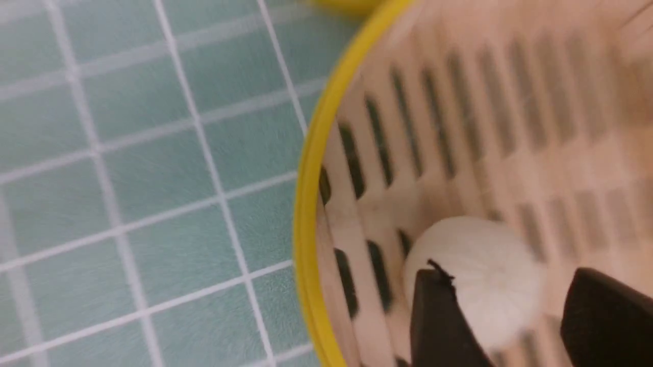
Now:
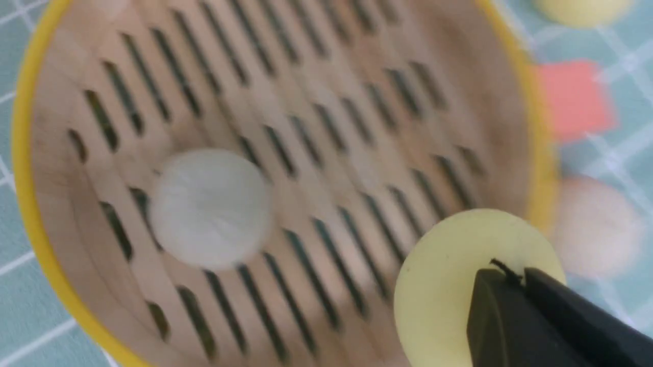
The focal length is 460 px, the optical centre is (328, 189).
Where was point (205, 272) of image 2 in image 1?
hidden
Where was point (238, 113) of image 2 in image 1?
[494, 182]
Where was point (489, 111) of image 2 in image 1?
out of view
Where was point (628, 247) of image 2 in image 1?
out of view
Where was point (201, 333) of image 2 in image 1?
out of view
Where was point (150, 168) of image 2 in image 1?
[393, 225]
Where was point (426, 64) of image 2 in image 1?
out of view
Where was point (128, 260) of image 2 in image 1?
[352, 317]
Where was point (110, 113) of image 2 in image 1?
[361, 153]
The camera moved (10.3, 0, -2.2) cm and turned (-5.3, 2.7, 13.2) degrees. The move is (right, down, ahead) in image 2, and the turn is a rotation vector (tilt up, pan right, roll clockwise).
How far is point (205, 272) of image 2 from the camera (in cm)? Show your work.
Same point in image 1: hidden, so can't triangulate
Depth: about 21.5 cm
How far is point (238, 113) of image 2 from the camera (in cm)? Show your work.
Same point in image 1: (494, 182)
Lens distortion: small
With the camera's turn undone = (494, 182) rotated by (5.3, -2.7, -13.2) degrees = (461, 105)
Parallax in x = 461 - 238 = 223 px
Pixels from centre = 461 - 328 = 133 px
Depth = (focal length * move right - pixels from centre * move ahead) / parallax = (460 * 10.3 - 133 * (-2.2)) / 223 = (4738 - (-292.6)) / 223 = 5030.6 / 223 = 22.6 cm
